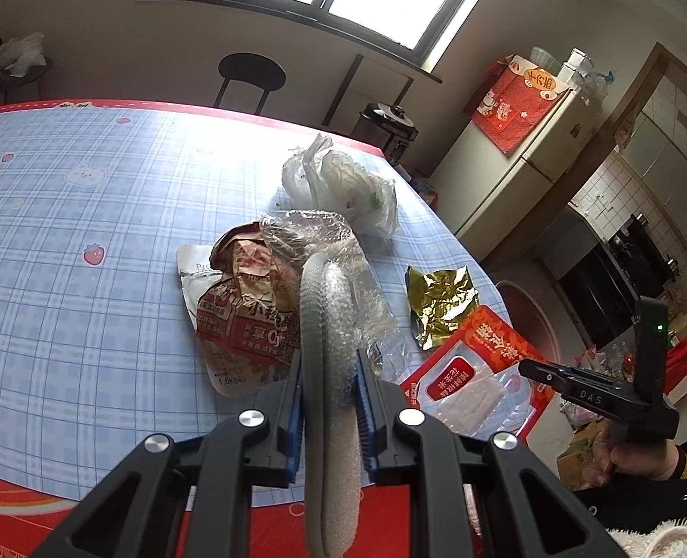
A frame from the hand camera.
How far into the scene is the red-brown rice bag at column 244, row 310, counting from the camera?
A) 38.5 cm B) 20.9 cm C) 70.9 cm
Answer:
B) 20.9 cm
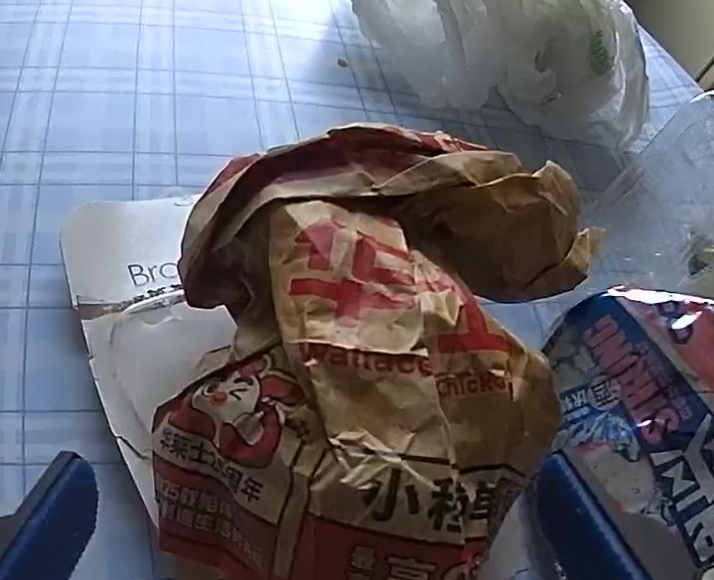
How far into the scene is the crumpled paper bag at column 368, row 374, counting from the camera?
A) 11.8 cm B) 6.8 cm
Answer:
A) 11.8 cm
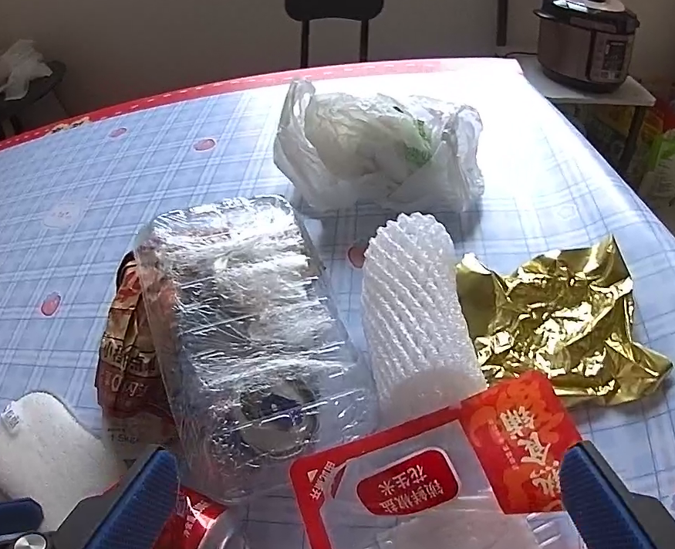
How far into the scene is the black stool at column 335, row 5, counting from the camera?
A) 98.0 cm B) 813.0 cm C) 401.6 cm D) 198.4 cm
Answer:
A) 98.0 cm
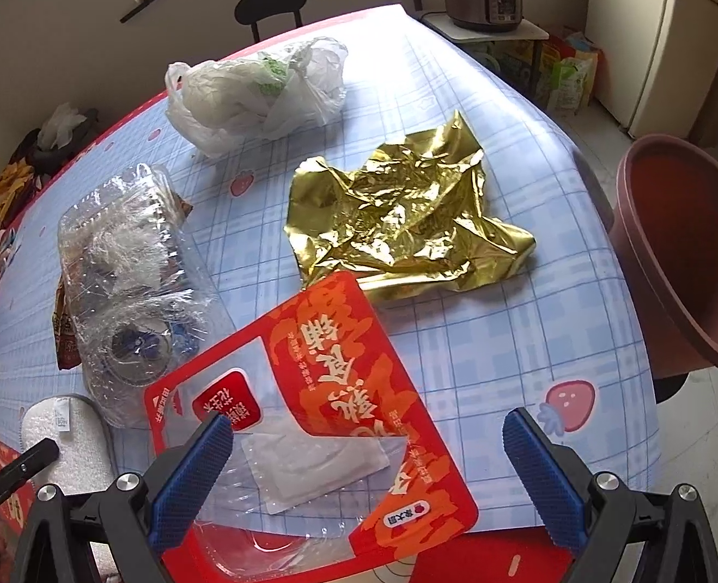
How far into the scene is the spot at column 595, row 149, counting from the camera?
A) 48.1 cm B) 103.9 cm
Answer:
B) 103.9 cm
